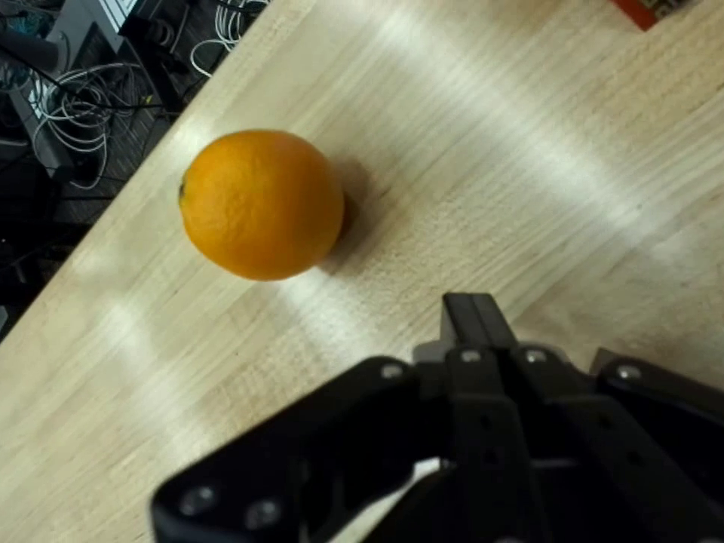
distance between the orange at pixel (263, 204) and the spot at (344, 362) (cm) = 8
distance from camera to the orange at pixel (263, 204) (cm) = 17
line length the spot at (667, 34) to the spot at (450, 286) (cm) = 10
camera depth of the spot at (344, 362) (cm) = 22
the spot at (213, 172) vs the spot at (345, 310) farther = spot at (345, 310)
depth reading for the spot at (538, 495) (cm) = 8
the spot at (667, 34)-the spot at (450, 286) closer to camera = spot at (667, 34)
